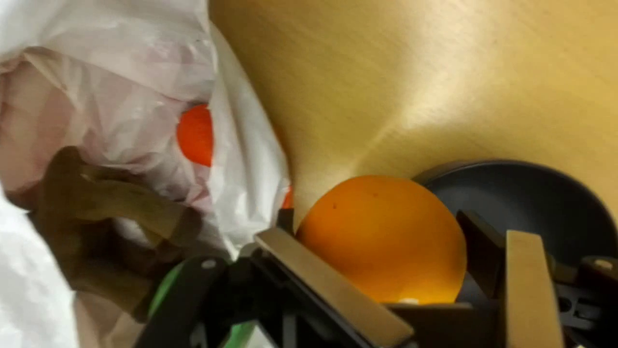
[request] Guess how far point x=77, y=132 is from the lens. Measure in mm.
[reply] 289 mm
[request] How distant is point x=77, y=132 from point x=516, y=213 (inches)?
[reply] 14.0 in
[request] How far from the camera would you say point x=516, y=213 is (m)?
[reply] 0.273 m
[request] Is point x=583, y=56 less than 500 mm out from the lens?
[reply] yes
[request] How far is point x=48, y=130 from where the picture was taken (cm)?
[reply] 29.1 cm
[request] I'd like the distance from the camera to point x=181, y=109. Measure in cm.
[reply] 27.5 cm
